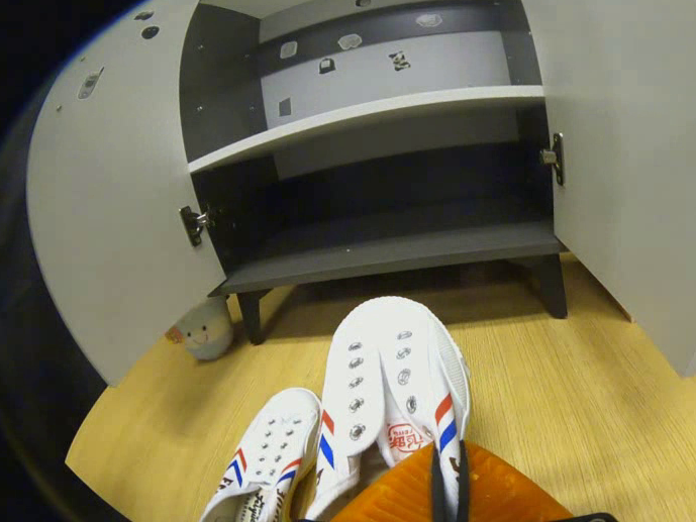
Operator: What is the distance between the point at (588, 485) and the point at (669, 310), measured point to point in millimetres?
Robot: A straight line from the point at (588, 485) to the point at (669, 310) would be 190 mm long.
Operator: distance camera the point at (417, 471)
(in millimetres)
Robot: The point at (417, 471) has a depth from the camera of 100 mm.
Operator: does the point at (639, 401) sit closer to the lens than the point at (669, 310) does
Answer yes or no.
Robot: no
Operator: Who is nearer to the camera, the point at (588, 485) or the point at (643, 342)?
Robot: In this photo, of the point at (588, 485) and the point at (643, 342), the one closer to the camera is the point at (588, 485).
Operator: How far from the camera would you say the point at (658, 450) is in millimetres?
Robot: The distance from the camera to the point at (658, 450) is 134 mm.
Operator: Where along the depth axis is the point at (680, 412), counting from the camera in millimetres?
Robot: The estimated depth of the point at (680, 412) from the camera is 152 mm.
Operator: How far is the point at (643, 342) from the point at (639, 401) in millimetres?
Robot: The real-world distance between the point at (643, 342) and the point at (639, 401) is approximately 112 mm.
